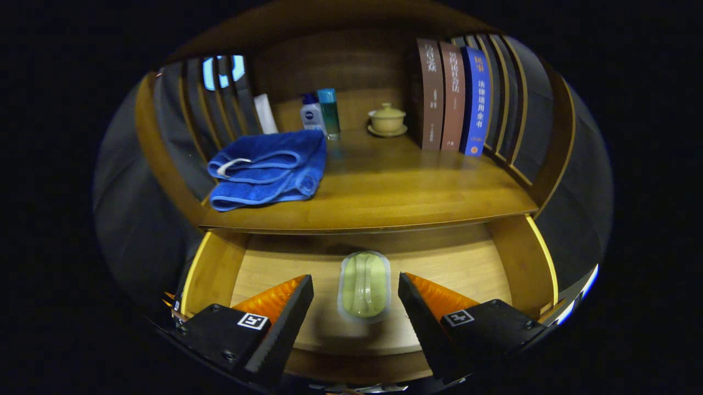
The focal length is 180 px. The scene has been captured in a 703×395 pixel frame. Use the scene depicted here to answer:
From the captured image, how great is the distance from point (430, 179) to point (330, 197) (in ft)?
0.46

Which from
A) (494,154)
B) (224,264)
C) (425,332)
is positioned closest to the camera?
(425,332)

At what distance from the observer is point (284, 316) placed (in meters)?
0.07

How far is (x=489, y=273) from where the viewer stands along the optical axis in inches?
8.44

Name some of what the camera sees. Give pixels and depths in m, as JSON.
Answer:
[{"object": "drawer", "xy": [230, 268], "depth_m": 0.245}, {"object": "pale green packet", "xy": [364, 285], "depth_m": 0.222}, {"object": "countertop", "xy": [396, 192], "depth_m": 0.223}, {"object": "folded blue towel", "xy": [268, 167], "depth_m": 0.225}, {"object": "lidded cup", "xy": [386, 120], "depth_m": 0.322}]

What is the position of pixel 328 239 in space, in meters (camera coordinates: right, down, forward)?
(-0.048, 0.070, 0.310)

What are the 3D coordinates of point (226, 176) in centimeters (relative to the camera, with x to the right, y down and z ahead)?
(-18.9, -4.8, 21.1)

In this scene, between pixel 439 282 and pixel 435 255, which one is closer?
pixel 439 282

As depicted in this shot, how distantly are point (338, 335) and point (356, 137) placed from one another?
0.43 meters

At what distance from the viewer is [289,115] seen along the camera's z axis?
1.306 ft

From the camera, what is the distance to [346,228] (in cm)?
18.8

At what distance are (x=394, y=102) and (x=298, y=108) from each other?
24.3 cm

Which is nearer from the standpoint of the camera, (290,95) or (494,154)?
(494,154)

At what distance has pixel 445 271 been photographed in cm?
23.8

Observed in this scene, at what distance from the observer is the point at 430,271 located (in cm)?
24.3

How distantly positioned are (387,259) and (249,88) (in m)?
0.54

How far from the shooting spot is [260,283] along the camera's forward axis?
9.81 inches

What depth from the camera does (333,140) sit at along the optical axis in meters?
0.38
